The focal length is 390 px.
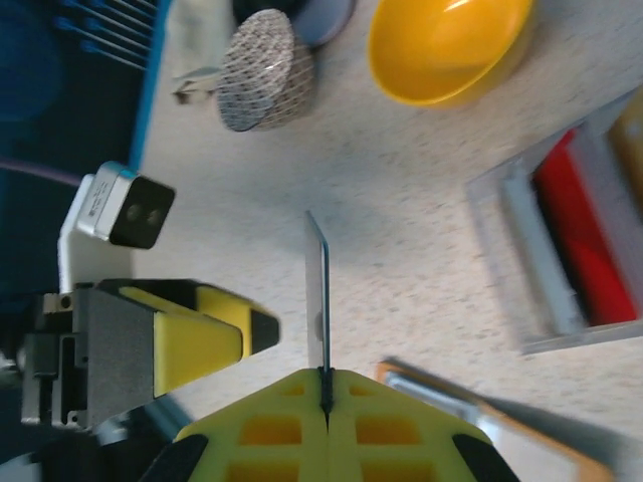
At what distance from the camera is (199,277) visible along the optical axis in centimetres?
51.5

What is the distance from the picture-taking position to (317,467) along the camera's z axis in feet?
0.179

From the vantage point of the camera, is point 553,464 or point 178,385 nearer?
point 178,385

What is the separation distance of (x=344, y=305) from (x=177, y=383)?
0.201 meters

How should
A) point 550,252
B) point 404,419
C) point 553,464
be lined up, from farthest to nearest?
1. point 553,464
2. point 550,252
3. point 404,419

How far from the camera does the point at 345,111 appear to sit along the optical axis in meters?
0.370

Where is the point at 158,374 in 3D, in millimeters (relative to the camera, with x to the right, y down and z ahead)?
(-68, 53, 160)

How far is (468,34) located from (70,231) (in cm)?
28.3

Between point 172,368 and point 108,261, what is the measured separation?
3.67 inches

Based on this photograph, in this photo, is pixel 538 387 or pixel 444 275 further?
pixel 444 275

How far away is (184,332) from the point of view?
0.166 m

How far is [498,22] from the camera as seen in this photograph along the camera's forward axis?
0.261 metres

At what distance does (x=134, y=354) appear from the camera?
163 millimetres

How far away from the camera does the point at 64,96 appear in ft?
2.139

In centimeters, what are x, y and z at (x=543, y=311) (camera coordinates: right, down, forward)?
(13.7, 4.2, 24.3)

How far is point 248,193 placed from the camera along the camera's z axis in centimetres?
45.9

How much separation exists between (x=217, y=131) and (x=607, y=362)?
1.560 feet

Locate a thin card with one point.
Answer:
(318, 290)
